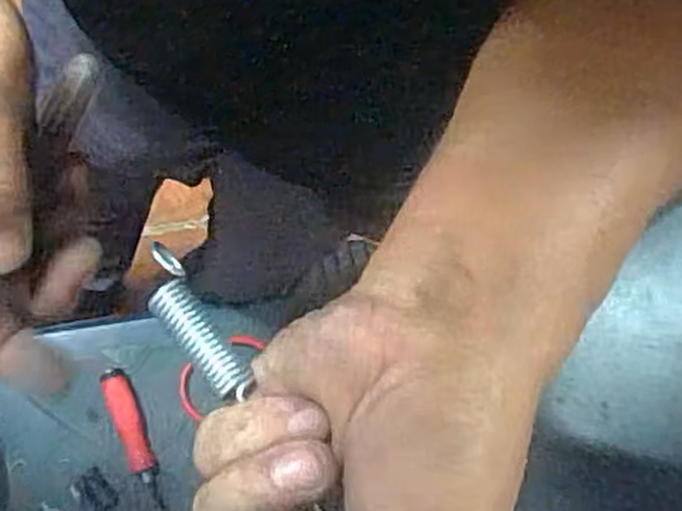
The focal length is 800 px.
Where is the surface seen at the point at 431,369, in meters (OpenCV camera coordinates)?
(0.021, 0.029, 0.212)

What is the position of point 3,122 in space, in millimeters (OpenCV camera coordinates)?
(-90, -36, 203)

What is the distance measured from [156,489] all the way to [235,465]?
666 mm

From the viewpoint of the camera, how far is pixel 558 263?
0.796 feet

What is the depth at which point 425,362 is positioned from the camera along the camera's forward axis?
8.42 inches

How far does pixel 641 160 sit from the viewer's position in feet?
0.899

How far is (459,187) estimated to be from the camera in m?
0.257

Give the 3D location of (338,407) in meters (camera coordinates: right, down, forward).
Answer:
(-0.002, 0.042, 0.224)

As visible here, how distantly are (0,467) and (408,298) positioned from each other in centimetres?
70.4

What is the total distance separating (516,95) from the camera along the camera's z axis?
0.928 ft

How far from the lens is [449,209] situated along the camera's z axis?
0.251 m

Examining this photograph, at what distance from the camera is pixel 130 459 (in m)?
0.813

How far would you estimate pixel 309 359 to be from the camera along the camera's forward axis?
8.79 inches

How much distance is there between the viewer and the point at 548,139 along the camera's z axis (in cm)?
26.5
